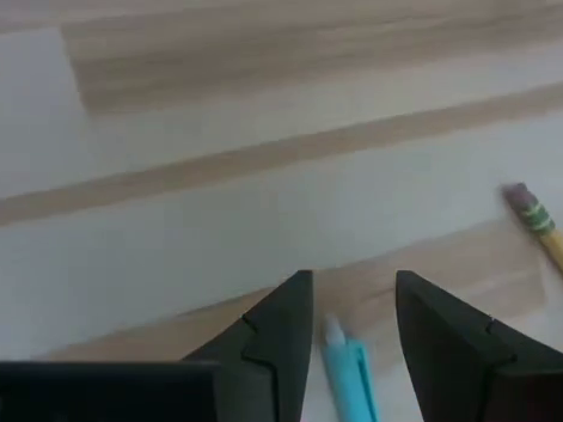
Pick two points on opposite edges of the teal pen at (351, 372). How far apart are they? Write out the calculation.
Physical size ~ 1.4 cm
Edge pixels: (327, 377), (370, 369)
Size in the image = sqrt((370 - 327)**2 + (377 - 369)**2) = 44 px
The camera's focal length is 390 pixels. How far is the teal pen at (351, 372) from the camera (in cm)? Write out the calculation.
Distance from the camera = focal length * physical size / size in the image = 390 * 1.4 / 44 = 12.4 cm
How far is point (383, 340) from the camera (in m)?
0.131
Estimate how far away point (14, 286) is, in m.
0.104
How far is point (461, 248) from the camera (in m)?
0.139
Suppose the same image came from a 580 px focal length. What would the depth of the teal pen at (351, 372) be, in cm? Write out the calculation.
Distance from the camera = focal length * physical size / size in the image = 580 * 1.4 / 44 = 18.5 cm
